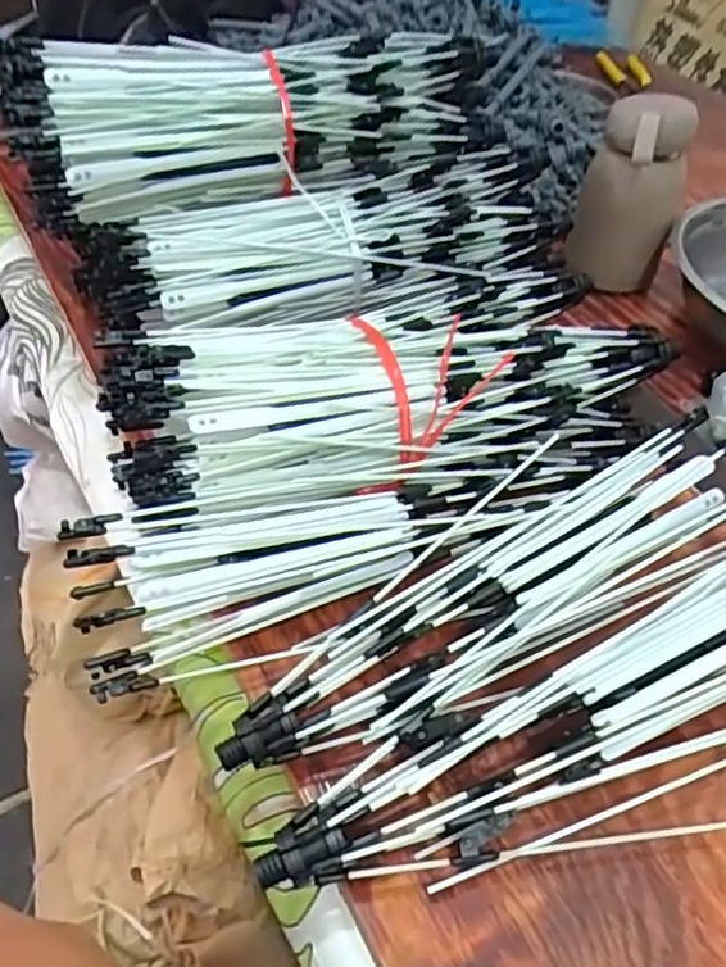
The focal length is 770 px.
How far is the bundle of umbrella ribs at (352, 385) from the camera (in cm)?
45.7
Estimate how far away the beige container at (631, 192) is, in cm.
62.6
